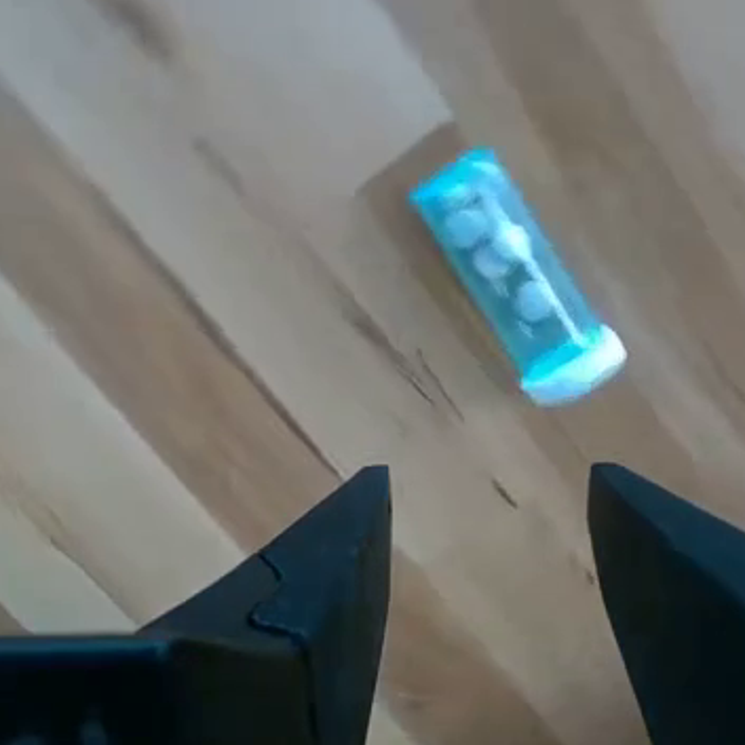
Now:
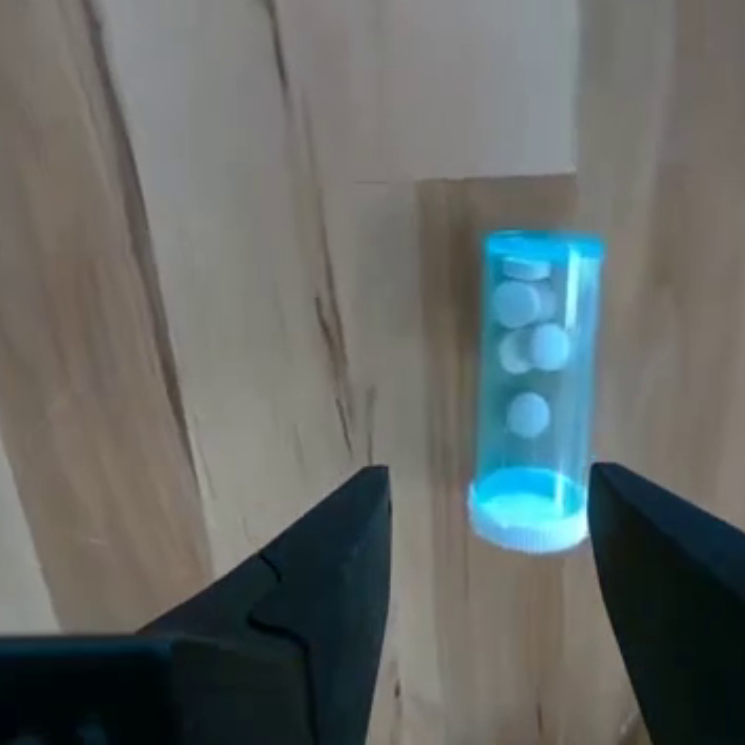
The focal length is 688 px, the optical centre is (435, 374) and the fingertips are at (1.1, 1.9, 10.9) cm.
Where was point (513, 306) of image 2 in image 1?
[463, 230]
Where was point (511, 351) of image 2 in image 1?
[486, 262]
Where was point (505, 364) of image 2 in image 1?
[487, 273]
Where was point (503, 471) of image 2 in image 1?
[538, 360]
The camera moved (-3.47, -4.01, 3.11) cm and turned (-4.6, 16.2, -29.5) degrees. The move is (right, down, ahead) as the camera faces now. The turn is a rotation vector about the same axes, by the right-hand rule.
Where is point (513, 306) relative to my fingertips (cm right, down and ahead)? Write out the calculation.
Match in image 1: (463, 230)
Lens distortion: small
With the camera's turn undone = (463, 230) rotated by (4.6, -16.2, 29.5) degrees = (358, 155)
Parallax in x = 358 - 513 = -155 px
Pixels from centre = 358 - 435 = -77 px
Depth = (focal length × move right - pixels from centre × move ahead) / parallax = (688 × (-3.47) - (-77) × 3.11) / (-155) = (-2387.36 - (-239.47)) / (-155) = -2147.89 / (-155) = 13.9 cm
Right of the camera = (x - centre x) × depth / focal length = (513 - 435) × 13.9 / 688 = 1.6 cm
Down from the camera = (y - centre y) × depth / focal length = (306 - 374) × 13.9 / 688 = -1.4 cm
From the fingertips = (right, down, depth) - fingertips = (1.6, -1.4, 13.9) - (1.1, 1.9, 10.9) = (0.5, -3.3, 3.0) cm
Between the fingers? no
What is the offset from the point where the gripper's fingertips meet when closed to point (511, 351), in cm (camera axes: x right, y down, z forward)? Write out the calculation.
Match in image 1: (486, 262)
Lens distortion: small
With the camera's turn undone = (486, 262) rotated by (4.6, -16.2, 29.5) degrees = (362, 196)
Parallax in y = 196 - 351 = -155 px
Pixels from centre = 196 - 374 = -178 px
Depth = (focal length × move down - pixels from centre × move ahead) / parallax = (688 × (-4.01) - (-178) × 3.11) / (-155) = (-2758.88 - (-553.58)) / (-155) = -2205.3 / (-155) = 14.2 cm
Right of the camera = (x - centre x) × depth / focal length = (511 - 435) × 14.2 / 688 = 1.6 cm
Down from the camera = (y - centre y) × depth / focal length = (351 - 374) × 14.2 / 688 = -0.5 cm
From the fingertips = (right, down, depth) - fingertips = (1.6, -0.5, 14.2) - (1.1, 1.9, 10.9) = (0.5, -2.4, 3.3) cm
Between the fingers? no
